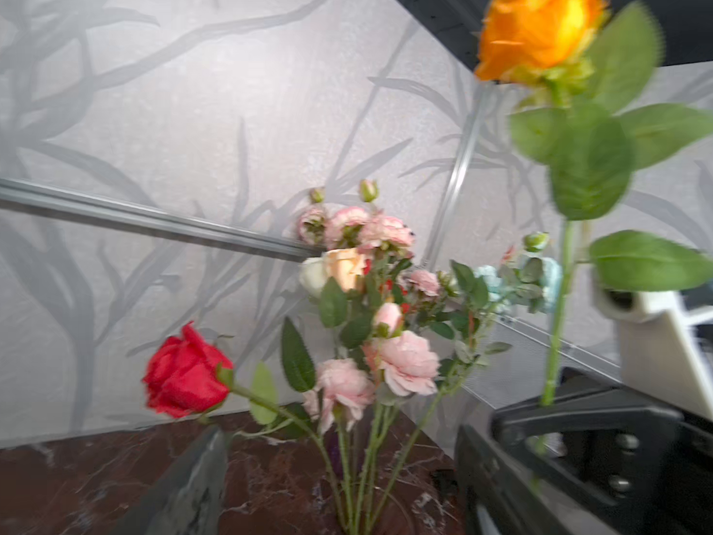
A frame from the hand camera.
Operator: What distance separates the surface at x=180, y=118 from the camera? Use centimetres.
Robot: 54.3 cm.
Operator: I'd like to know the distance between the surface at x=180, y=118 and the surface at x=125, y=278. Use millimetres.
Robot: 282 mm.
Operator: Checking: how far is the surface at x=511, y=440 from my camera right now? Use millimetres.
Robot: 184 mm.
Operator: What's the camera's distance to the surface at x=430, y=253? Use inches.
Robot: 40.7 in.
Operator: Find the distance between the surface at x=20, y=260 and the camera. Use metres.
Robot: 0.469 m.
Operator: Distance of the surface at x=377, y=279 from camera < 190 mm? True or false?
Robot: False.
